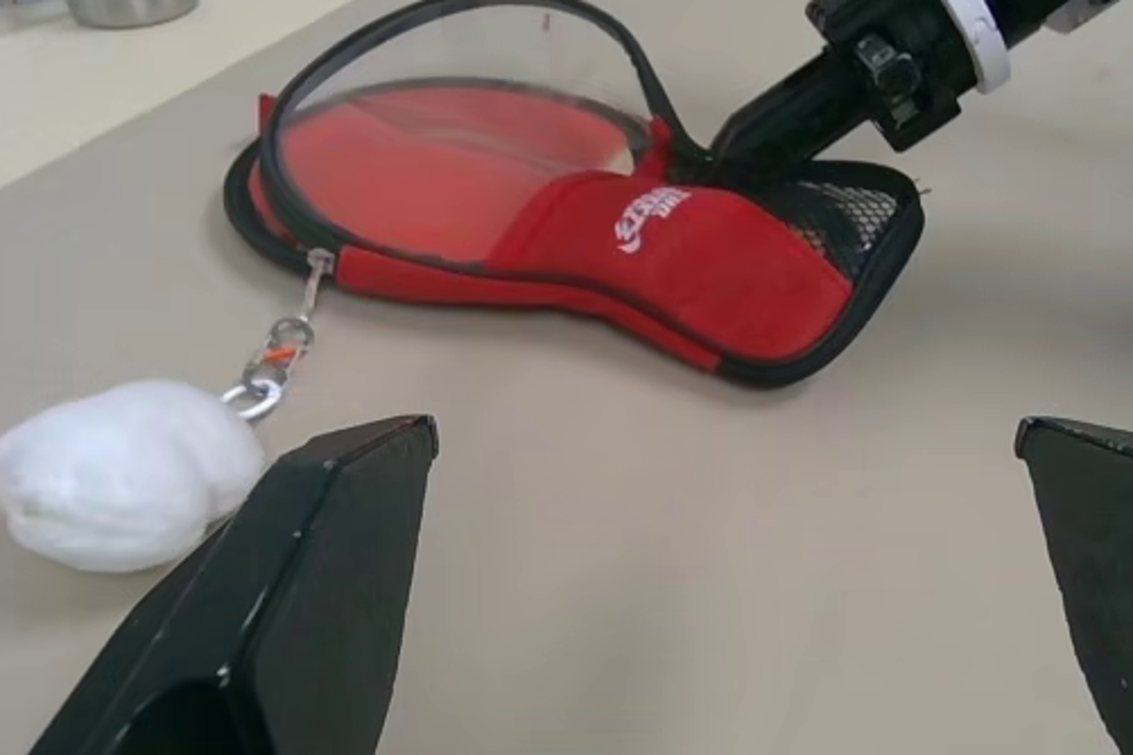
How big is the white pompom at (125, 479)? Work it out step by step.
Physical size ≈ 6.4 cm
Edge pixels: (7, 515), (256, 440)
Size in the image = sqrt((256 - 7)^2 + (515 - 440)^2) = 260 px
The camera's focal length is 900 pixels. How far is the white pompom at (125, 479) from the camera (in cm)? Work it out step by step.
Depth = focal length * physical size / size in the image = 900 * 6.4 / 260 = 22.2 cm
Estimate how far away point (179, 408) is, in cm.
24.1
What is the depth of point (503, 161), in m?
0.377
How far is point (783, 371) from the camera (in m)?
0.293
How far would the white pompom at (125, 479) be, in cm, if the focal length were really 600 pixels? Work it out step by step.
Depth = focal length * physical size / size in the image = 600 * 6.4 / 260 = 14.8 cm
